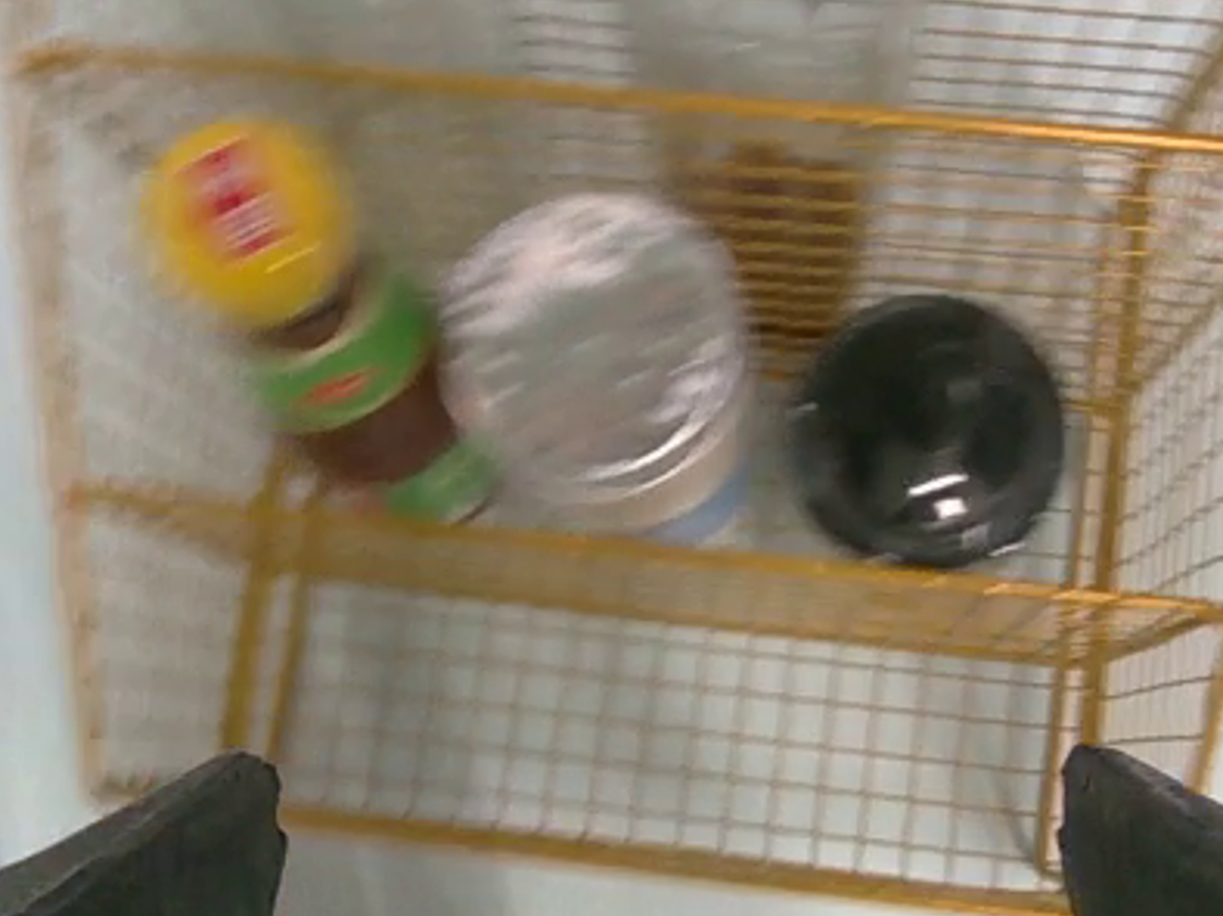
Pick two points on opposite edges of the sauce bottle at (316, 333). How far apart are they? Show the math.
Physical size ≈ 3.4 cm
Edge pixels: (255, 376), (400, 275)
Size in pixels = √((400 - 255)² + (376 - 275)²) = 177 px
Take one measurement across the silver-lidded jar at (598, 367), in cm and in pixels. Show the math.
Physical size ≈ 5.6 cm
Edge pixels: (454, 367), (746, 367)
Size in pixels = 746 - 454 = 292 px
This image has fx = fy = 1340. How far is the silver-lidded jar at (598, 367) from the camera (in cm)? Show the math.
Depth = focal length · physical size / size in pixels = 1340 · 5.6 / 292 = 25.7 cm
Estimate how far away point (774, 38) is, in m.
0.23
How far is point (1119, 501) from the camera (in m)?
0.41
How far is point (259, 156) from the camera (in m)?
0.22
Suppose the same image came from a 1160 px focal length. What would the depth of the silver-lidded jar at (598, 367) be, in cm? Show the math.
Depth = focal length · physical size / size in pixels = 1160 · 5.6 / 292 = 22.2 cm
